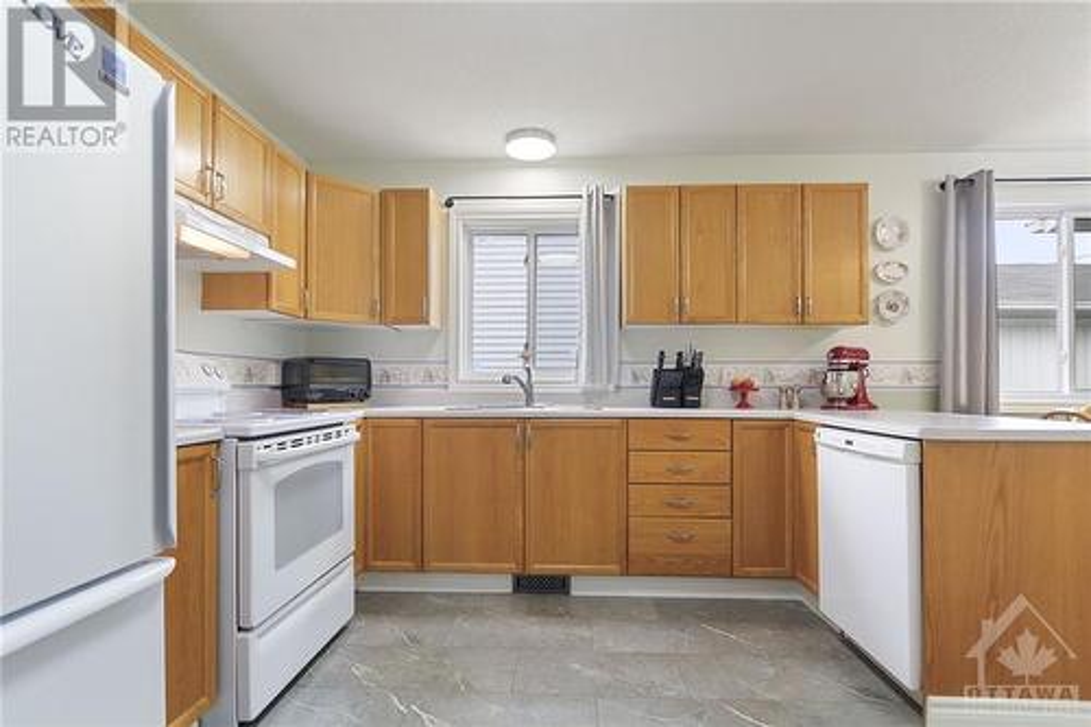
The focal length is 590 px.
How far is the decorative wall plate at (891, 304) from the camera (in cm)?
350.2
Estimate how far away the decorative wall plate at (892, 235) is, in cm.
350.4
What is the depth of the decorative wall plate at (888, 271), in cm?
350.2
